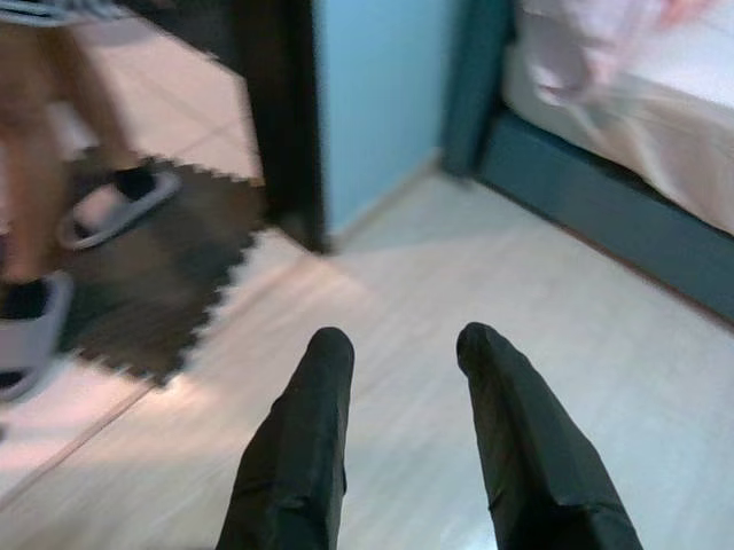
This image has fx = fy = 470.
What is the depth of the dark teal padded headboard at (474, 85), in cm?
102.3
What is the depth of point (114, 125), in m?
0.919
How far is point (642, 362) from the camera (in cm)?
94.7
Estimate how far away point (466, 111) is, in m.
1.054
